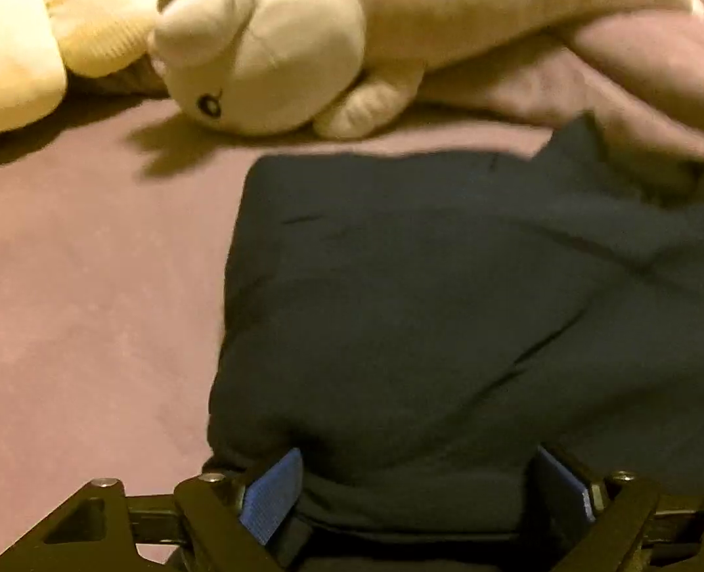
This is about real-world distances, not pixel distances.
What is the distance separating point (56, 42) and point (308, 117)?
317mm

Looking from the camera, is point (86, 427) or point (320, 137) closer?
point (86, 427)

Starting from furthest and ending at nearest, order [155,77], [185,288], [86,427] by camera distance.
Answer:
[155,77]
[185,288]
[86,427]

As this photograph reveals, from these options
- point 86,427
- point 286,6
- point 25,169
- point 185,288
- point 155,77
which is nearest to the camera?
point 86,427

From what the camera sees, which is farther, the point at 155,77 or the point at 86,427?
the point at 155,77

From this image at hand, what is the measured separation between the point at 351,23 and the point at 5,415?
0.36m

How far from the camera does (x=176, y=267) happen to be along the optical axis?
29.0 cm

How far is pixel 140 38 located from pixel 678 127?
21.99 inches

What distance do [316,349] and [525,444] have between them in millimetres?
73

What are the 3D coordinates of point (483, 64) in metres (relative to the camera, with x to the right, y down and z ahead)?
(0.120, -0.217, 0.430)

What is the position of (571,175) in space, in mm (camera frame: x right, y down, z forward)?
(138, -74, 287)

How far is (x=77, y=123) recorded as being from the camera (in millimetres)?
471

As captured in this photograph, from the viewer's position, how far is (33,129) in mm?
468

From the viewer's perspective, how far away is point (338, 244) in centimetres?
19.0

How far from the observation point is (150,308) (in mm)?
265

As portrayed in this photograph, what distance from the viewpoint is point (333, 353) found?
15.7cm

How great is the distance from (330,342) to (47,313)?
0.687 ft

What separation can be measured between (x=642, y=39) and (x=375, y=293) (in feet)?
1.41

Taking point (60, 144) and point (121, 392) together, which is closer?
point (121, 392)

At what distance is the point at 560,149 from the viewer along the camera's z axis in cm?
30.7

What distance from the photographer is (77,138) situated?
17.42 inches

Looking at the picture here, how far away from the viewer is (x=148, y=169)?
38.2 centimetres

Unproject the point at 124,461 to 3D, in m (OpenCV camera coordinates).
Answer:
(-0.105, 0.075, 0.195)
